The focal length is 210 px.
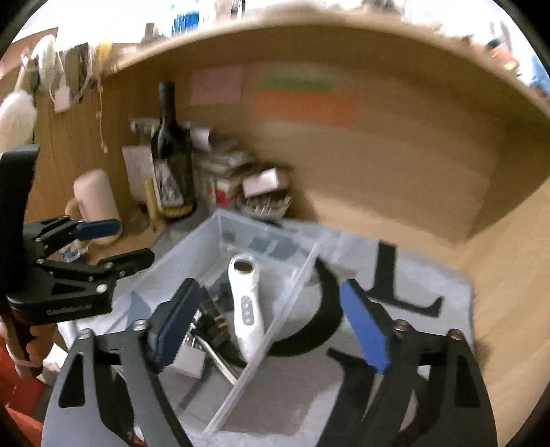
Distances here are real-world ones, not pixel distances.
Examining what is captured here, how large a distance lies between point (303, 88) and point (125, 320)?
0.485 m

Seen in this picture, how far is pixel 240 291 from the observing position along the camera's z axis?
0.260 metres

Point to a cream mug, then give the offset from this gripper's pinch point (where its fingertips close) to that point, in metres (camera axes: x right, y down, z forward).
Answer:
(94, 203), offset (-0.336, -0.083, 0.172)

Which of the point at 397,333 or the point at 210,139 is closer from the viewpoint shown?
the point at 397,333

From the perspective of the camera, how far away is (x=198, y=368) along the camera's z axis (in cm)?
17.2

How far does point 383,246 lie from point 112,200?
55.8 cm

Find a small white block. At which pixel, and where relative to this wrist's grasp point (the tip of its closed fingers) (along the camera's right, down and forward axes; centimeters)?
(189, 360), offset (-8.2, 9.8, 4.3)

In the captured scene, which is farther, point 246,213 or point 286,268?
point 246,213

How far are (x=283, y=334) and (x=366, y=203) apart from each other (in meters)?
0.304

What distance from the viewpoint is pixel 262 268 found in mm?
331

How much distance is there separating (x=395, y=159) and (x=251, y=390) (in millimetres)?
425

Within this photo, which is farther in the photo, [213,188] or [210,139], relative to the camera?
[213,188]

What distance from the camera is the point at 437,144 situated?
27.3 centimetres

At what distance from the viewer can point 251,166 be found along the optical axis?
0.422m

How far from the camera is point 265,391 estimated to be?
178 millimetres

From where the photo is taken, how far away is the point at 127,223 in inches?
16.87

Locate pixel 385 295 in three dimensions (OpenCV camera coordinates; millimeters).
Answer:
(185, 107, 287)

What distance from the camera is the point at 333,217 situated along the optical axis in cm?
44.8

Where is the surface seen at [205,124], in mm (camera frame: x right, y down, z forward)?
(-159, -255, 465)

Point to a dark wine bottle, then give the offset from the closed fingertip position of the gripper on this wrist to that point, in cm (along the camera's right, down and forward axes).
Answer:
(171,154), offset (-16.4, -15.8, 18.4)

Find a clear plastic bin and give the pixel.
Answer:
(295, 292)
